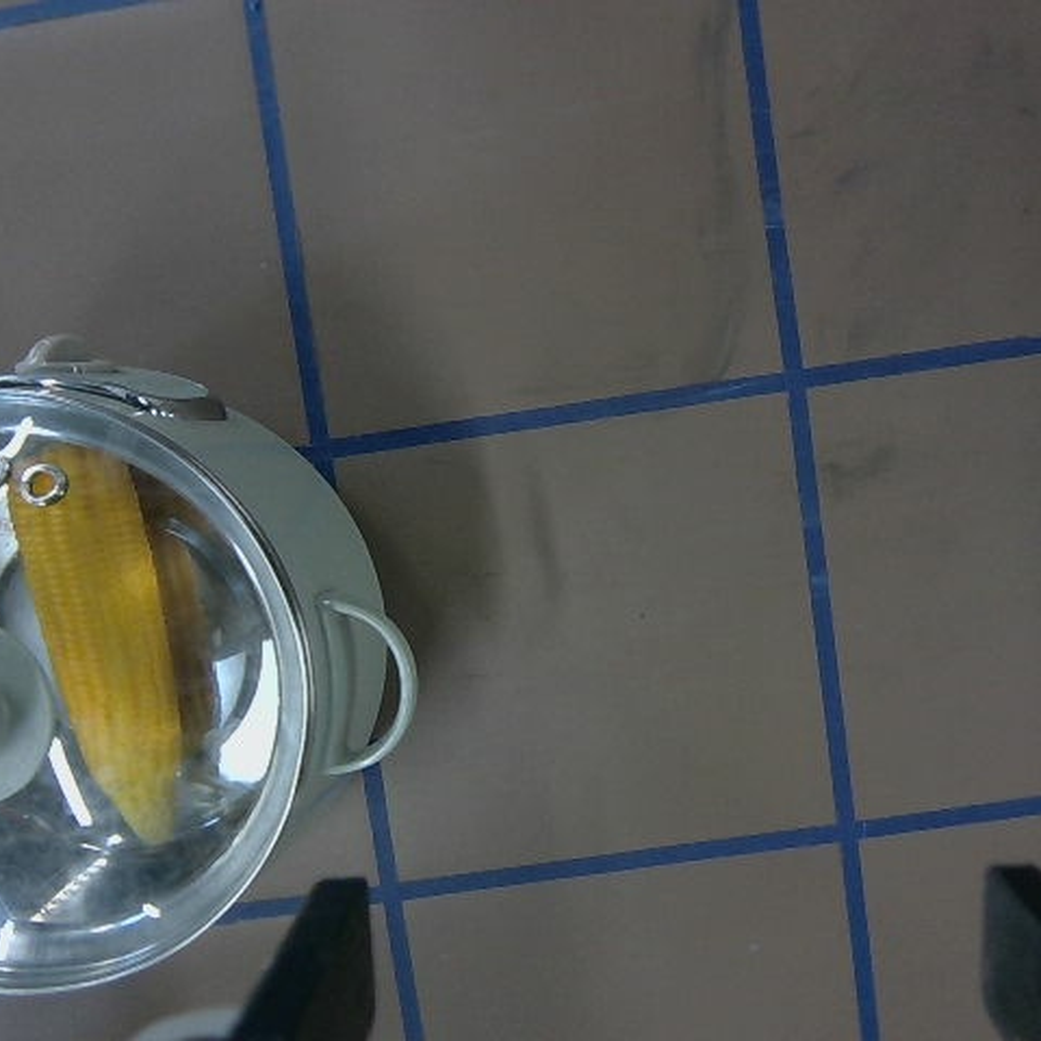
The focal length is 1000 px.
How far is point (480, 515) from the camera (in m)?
0.514
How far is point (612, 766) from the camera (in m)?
0.525
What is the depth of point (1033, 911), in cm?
12.9
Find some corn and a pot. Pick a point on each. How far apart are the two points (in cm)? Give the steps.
Corn: pixel (85, 551), depth: about 42.7 cm
Pot: pixel (148, 638), depth: about 44.1 cm
Difference in the image plane: about 4.4 cm
Depth difference = 44.1 - 42.7 = 1.4 cm
Distance = sqrt(difference in the image plane^2 + depth difference^2) = sqrt(4.4^2 + 1.4^2) = 4.6 cm
